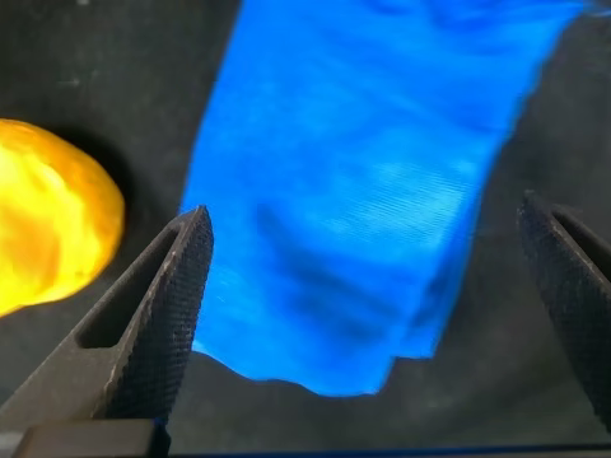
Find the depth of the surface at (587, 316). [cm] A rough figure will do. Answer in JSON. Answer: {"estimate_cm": 9}
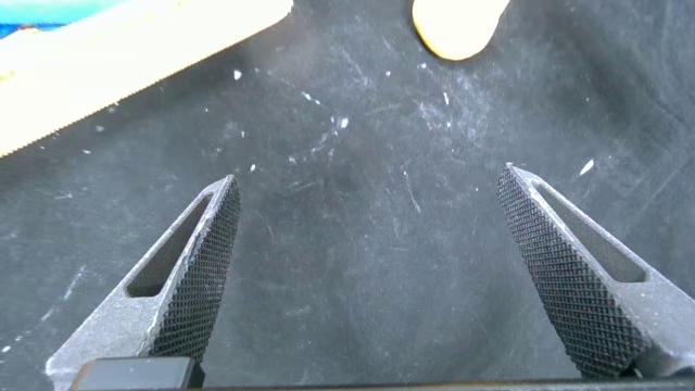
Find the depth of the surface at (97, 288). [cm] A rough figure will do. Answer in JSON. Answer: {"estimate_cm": 21}
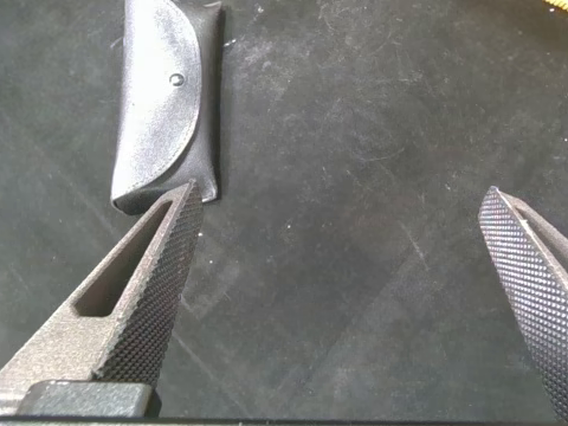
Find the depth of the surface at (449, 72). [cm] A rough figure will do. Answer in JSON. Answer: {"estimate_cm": 25}
